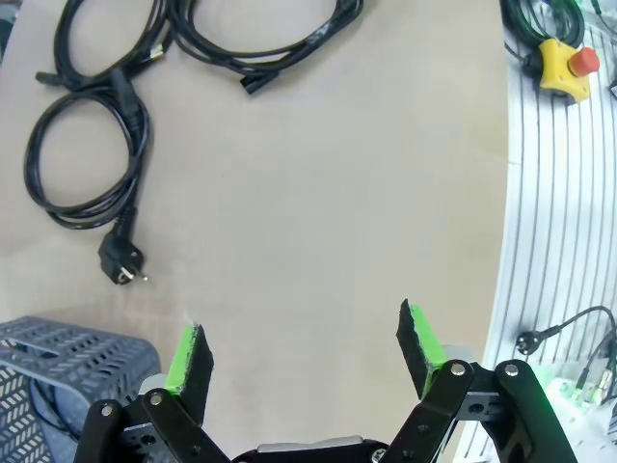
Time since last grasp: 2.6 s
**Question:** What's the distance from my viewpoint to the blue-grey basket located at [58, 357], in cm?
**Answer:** 21.9 centimetres

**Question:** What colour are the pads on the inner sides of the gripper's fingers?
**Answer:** The pads are bright green.

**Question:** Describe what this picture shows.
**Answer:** A two-fingered gripper is held over a beige surface with coiled black cables at the top left, a plastic basket at the lower left, and a yellow box with a red button at the upper right.

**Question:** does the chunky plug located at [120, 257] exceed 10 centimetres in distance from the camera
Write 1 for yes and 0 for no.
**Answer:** 1

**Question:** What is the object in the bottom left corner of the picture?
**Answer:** It is a plastic basket with holes in its sides.

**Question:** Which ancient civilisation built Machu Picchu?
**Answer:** The Inca

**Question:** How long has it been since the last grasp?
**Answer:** 2.6 s

